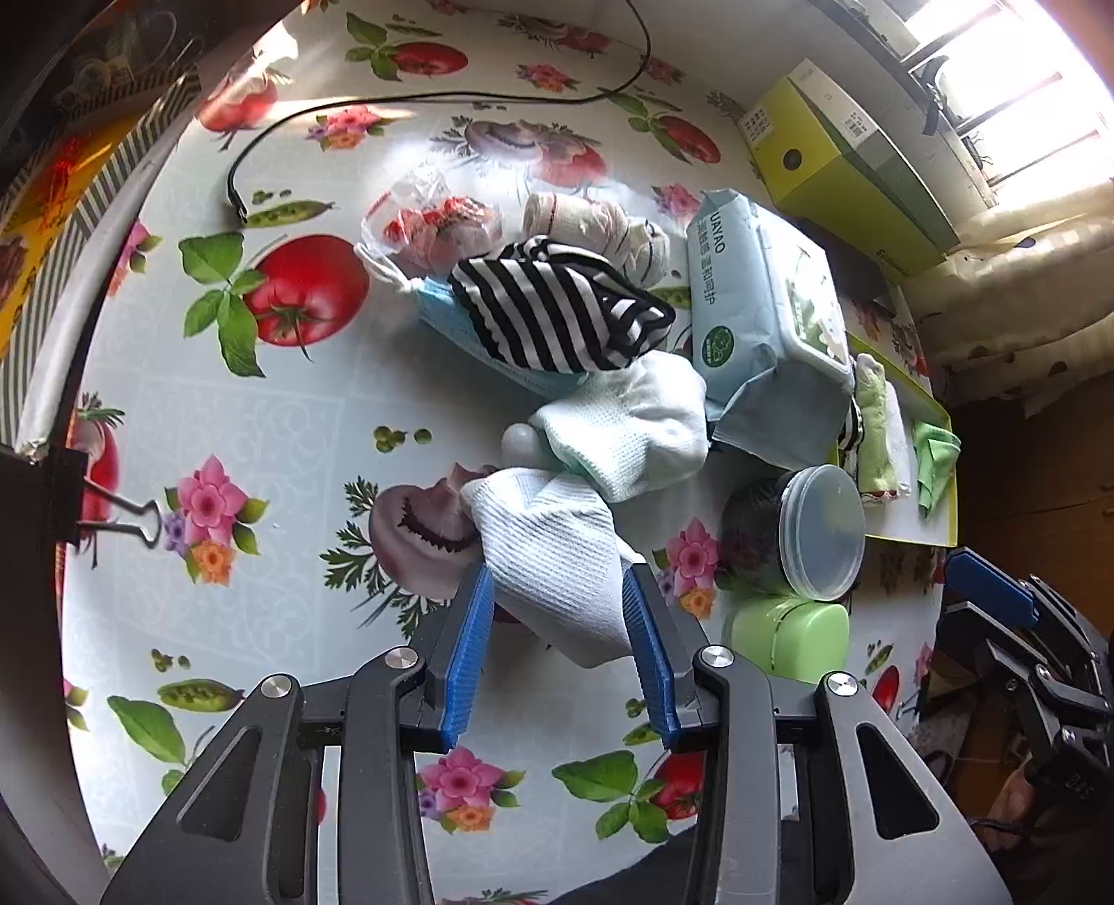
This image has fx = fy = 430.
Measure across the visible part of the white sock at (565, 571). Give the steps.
Real size ≈ 8.3 cm
Edges: (532, 469), (596, 665)
Apparent size = √((596 - 532)² + (665 - 469)²) = 206 px
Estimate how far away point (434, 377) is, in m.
0.19
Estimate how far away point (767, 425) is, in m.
0.21
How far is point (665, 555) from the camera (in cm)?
21.8
